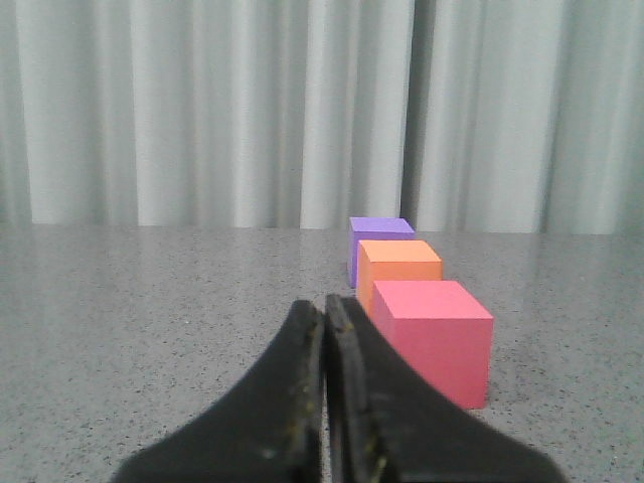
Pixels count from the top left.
Of the spot at <399, 447> and the spot at <161, 289>, the one nearer the lens is the spot at <399, 447>.
Of the spot at <496, 435> and the spot at <182, 208>, the one with the larger depth is the spot at <182, 208>.
Of the spot at <364, 388> and the spot at <75, 302>, the camera is farther from the spot at <75, 302>.
The distance between the lens and the spot at <107, 338> is 0.377 metres.
The direct distance between the spot at <161, 289> and the spot at <107, 338> works out to 0.100 metres.
The actual distance between the spot at <496, 435> and the spot at <75, 302> is close to 0.447 metres.
